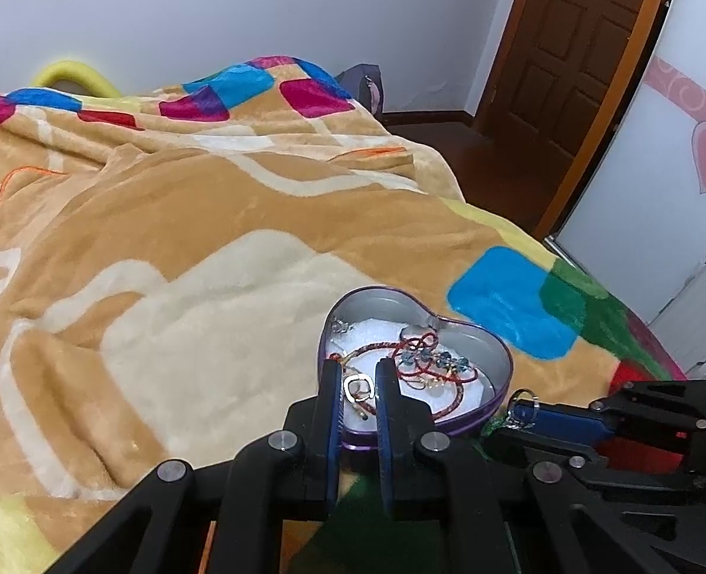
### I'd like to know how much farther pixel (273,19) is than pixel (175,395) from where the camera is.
~88.2 cm

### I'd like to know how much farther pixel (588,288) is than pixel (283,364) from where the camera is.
~9.4 cm

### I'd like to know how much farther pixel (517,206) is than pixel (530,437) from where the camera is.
~136.1 cm

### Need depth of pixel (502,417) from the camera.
~17.5 cm

